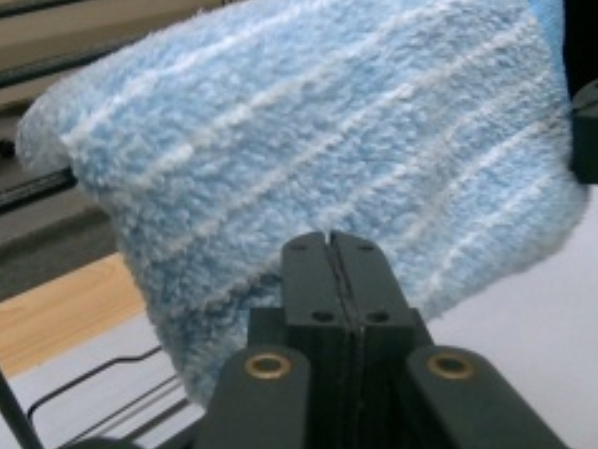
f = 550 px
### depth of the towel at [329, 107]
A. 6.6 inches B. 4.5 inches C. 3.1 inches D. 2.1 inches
B.

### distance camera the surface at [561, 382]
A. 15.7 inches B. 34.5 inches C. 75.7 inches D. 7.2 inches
A.

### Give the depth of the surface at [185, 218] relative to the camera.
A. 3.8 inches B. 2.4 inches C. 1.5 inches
A.

